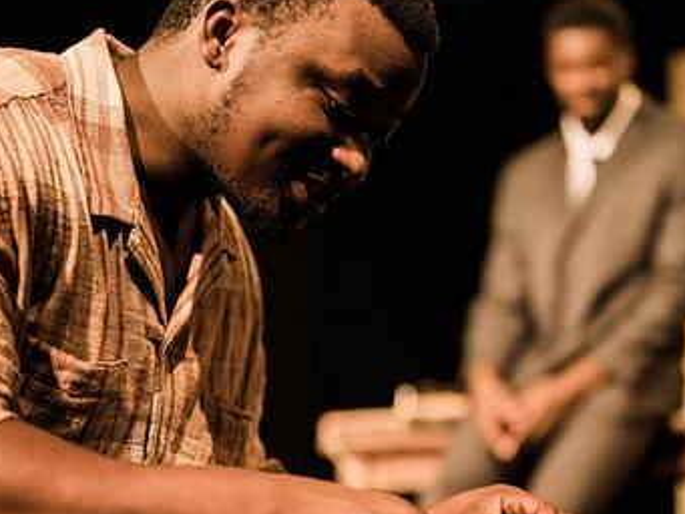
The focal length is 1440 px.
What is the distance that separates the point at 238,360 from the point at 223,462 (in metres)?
0.16

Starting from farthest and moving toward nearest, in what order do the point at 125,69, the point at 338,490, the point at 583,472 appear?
1. the point at 583,472
2. the point at 125,69
3. the point at 338,490

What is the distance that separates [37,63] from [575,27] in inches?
110

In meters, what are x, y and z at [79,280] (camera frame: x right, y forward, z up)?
(-0.28, 1.56, -0.03)

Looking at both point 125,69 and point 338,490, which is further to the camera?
point 125,69

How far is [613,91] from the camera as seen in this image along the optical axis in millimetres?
4248

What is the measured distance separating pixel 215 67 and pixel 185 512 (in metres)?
0.68

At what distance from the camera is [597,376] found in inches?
152

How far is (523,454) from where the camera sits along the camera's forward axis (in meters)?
3.94

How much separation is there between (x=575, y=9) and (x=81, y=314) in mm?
2954

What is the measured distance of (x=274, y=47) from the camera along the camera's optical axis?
5.64 ft

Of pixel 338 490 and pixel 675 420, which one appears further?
pixel 675 420

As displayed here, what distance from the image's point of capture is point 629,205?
13.3 ft

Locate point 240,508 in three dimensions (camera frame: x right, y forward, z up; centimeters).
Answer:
(-9, 124, -22)

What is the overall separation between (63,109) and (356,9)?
36 centimetres

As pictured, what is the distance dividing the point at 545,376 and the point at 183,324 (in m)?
2.43

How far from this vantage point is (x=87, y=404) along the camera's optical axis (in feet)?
5.10

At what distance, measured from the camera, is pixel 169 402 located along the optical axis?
1.66 m

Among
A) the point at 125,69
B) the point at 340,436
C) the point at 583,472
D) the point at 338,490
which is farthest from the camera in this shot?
the point at 340,436

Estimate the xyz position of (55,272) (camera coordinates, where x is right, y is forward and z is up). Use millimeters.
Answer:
(-302, 1541, -16)

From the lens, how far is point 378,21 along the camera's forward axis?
170 cm

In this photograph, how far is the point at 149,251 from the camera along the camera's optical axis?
1.65m

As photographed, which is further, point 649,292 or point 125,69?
point 649,292
